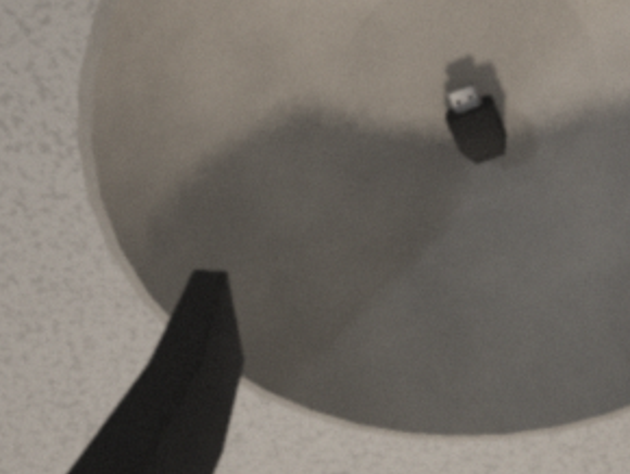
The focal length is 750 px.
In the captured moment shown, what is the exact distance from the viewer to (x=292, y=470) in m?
0.34

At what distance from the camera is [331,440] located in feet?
1.07

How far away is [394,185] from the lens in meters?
0.23

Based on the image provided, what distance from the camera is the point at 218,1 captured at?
0.18 meters

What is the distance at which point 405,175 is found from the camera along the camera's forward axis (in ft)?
0.75

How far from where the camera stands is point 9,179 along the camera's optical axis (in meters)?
0.25

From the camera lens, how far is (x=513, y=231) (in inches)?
9.29

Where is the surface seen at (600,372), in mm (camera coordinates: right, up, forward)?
(87, -41, 220)

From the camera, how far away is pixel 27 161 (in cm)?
24.5
